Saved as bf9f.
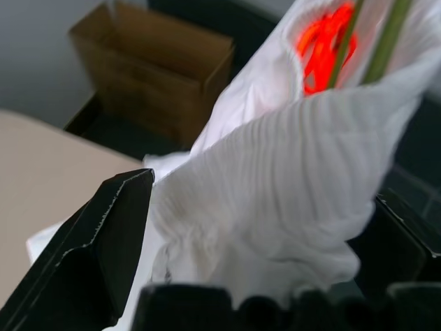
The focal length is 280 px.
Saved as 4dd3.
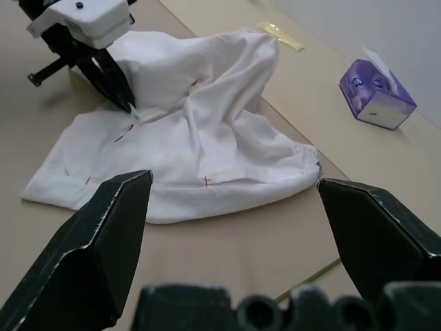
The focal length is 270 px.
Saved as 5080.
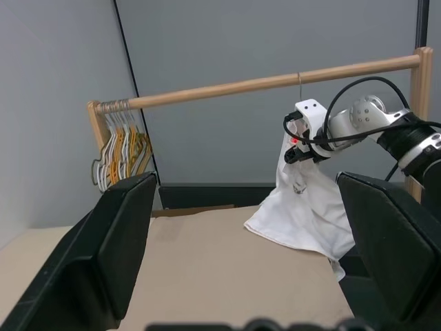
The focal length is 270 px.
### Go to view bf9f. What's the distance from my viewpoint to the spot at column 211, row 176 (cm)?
Approx. 9.6 centimeters

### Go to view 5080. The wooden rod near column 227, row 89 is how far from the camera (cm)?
Approx. 64.2 centimeters

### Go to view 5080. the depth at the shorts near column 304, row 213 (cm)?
Approx. 58.8 centimeters

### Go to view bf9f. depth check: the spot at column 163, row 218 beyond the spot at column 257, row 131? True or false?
True

